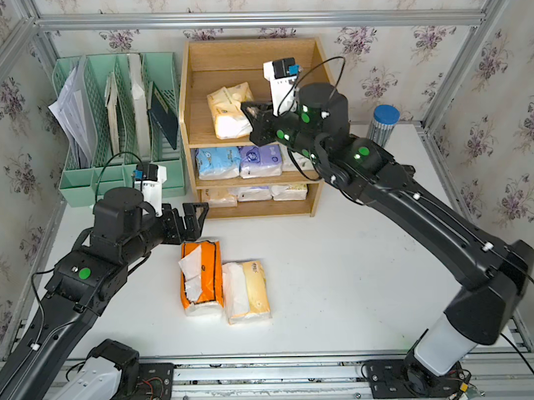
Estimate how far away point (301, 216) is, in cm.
99.8
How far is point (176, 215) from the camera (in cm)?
61.6
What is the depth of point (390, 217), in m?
0.518
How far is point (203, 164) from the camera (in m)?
0.859
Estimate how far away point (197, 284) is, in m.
0.803
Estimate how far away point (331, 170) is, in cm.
52.0
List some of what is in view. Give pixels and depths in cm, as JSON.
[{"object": "white-blue tissue pack bottom shelf", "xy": [256, 193], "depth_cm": 97.9}]
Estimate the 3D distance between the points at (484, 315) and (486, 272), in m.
0.055
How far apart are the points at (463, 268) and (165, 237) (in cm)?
44.8
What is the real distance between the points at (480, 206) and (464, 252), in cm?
71.2
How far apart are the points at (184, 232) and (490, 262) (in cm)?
44.6
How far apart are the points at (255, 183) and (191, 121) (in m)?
0.213
